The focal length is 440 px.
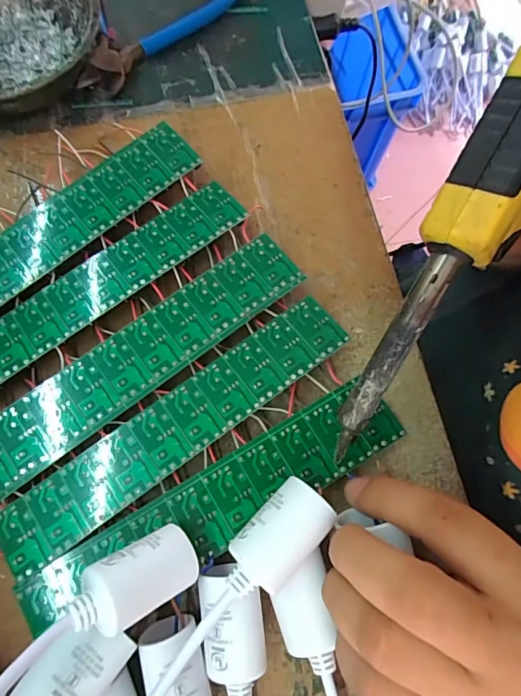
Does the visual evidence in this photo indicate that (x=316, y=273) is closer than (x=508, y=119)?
No

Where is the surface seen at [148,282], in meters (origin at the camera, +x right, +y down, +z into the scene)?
(-0.063, -0.037, 0.243)

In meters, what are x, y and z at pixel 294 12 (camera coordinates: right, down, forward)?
(0.023, -0.249, 0.339)

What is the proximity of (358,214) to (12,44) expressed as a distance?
10.34 inches

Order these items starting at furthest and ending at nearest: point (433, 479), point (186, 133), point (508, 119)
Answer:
point (186, 133), point (433, 479), point (508, 119)

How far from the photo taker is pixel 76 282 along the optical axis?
0.242m

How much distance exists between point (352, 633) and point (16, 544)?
6.12 inches

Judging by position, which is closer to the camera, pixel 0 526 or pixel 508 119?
pixel 508 119

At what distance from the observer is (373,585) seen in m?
0.152

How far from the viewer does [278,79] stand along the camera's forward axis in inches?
12.50

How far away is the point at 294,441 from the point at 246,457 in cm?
2.6

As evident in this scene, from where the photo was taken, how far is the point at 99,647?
0.548 feet

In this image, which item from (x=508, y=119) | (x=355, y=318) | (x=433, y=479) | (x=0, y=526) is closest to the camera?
(x=508, y=119)

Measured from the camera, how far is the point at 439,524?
17.2cm

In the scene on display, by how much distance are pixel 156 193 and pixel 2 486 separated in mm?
182

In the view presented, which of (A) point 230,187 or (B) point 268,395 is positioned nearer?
(B) point 268,395

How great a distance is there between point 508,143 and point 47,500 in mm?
251

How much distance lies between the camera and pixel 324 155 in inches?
11.90

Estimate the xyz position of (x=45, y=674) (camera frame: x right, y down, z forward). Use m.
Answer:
(-0.082, 0.124, 0.156)

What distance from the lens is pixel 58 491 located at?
8.20 inches

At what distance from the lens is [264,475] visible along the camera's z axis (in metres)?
0.221

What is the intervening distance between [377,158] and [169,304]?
1.078 metres

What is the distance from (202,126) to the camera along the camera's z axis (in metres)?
0.301
